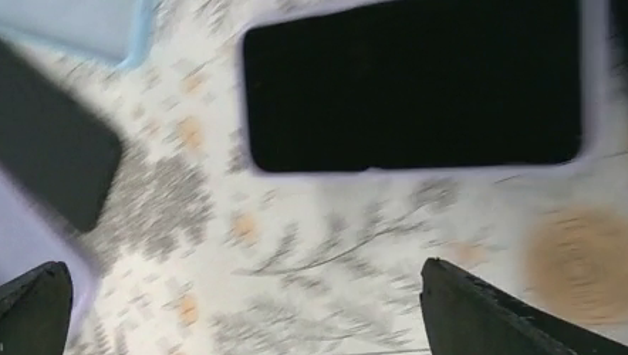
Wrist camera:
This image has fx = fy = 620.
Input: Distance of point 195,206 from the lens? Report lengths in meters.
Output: 0.324 meters
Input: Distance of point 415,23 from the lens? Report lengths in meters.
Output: 0.253 meters
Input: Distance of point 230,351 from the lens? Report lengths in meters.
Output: 0.320 meters
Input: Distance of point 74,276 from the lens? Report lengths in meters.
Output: 0.374 meters
